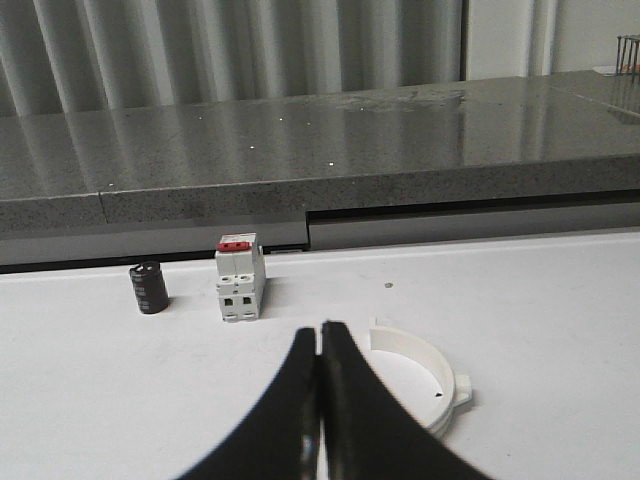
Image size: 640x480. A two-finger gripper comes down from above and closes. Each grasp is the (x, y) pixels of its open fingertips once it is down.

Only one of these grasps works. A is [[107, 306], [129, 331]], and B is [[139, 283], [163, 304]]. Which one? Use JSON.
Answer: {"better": "B", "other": "misses"}

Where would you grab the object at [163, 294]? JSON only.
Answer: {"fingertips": [[116, 304], [185, 286]]}

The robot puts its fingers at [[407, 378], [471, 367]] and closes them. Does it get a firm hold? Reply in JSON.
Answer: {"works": true}

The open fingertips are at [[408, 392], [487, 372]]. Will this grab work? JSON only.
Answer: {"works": true}

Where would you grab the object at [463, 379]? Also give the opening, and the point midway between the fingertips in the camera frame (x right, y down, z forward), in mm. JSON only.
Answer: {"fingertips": [[419, 374], [454, 365]], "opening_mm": 29, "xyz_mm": [93, 110, 384]}

